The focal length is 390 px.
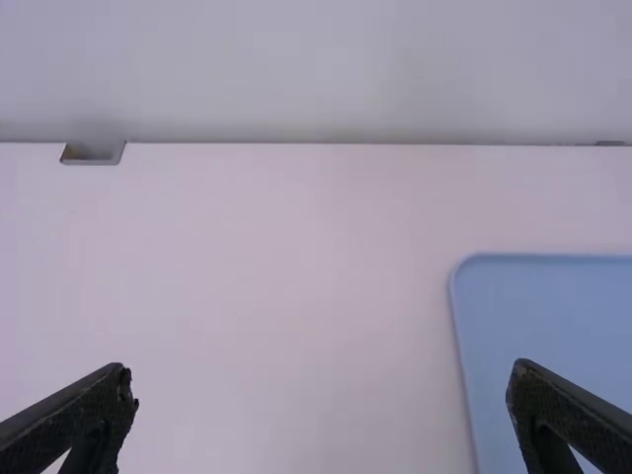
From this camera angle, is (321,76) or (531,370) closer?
(531,370)

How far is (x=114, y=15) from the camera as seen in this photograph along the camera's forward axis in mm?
326

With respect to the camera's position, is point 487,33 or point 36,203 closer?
point 487,33

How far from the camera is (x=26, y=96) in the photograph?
0.398m

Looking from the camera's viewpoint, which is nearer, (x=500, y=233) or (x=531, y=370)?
(x=531, y=370)

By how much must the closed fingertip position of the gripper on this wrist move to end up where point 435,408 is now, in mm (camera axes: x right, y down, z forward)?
(88, 89, 192)

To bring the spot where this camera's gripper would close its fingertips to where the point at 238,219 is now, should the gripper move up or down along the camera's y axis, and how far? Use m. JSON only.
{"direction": "up", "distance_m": 0.056}

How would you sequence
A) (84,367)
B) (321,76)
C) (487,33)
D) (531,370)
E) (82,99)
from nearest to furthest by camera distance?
1. (531,370)
2. (84,367)
3. (487,33)
4. (321,76)
5. (82,99)

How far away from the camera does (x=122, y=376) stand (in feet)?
0.304

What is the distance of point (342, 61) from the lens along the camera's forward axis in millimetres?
363

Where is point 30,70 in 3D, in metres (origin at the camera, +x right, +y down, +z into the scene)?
(-0.279, -0.166, 0.372)

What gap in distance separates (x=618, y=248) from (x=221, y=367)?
370mm

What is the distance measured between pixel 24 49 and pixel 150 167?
14.7 centimetres

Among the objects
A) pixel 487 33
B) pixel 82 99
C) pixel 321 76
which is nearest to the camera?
pixel 487 33

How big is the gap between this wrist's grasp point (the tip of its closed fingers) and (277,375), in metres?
0.218

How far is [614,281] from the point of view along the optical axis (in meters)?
0.334

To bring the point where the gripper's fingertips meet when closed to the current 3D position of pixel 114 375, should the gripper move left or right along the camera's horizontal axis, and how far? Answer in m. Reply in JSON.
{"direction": "left", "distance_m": 0.047}

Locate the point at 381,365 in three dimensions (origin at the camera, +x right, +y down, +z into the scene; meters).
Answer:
(0.050, 0.097, 0.303)

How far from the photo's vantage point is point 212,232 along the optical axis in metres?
0.365

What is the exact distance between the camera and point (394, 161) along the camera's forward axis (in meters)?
0.412

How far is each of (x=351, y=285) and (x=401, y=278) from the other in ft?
0.148

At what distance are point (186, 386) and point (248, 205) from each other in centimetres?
17.3

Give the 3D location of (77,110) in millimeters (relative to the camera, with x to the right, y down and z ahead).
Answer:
(-258, -141, 412)

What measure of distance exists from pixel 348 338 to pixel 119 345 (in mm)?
185

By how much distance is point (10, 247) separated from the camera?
1.170ft

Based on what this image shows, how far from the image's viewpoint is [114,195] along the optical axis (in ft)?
1.272

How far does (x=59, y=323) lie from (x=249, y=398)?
174 mm
